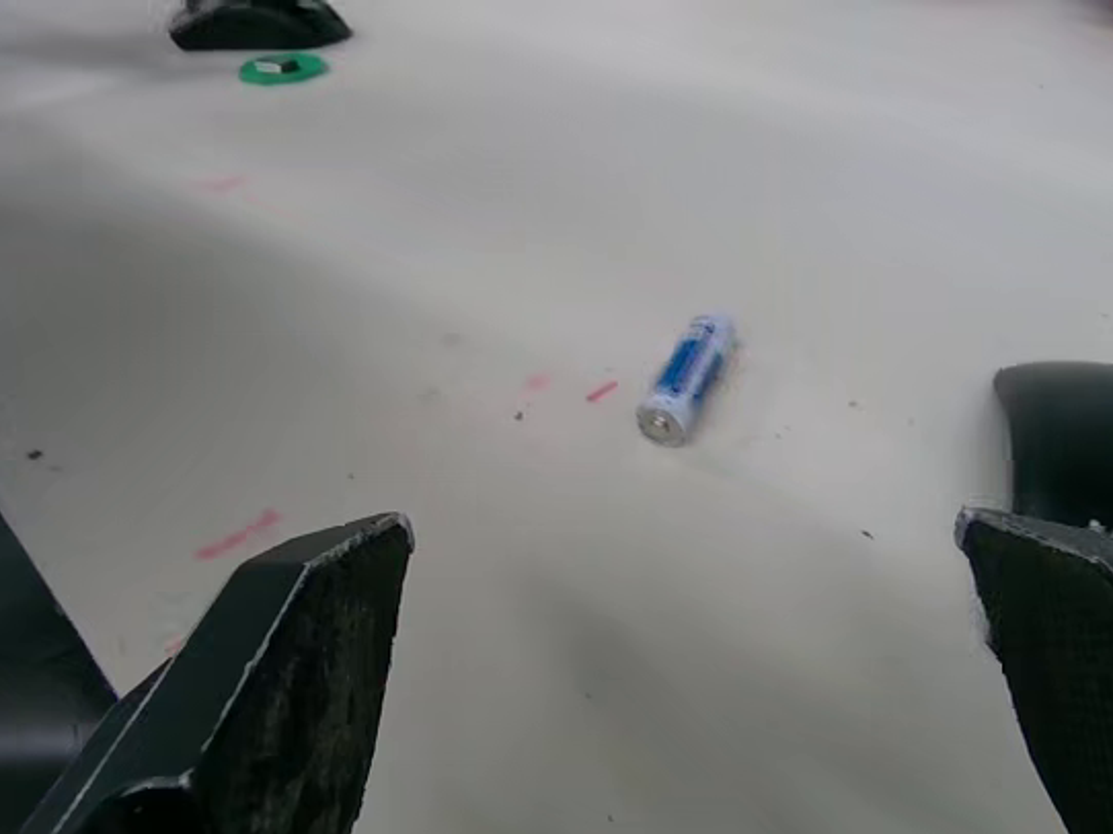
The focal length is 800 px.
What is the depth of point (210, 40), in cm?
48.8
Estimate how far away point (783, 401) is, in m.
0.209
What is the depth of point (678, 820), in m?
0.126
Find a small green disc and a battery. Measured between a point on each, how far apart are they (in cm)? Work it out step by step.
Small green disc: pixel (272, 70), depth ~ 45.0 cm
Battery: pixel (670, 411), depth ~ 19.7 cm
Gap in the image plane ~ 29.4 cm
Depth gap = 45.0 - 19.7 = 25.3 cm
Total distance = sqrt(gap in the image plane**2 + depth gap**2) = sqrt(29.4**2 + 25.3**2) = 38.8 cm
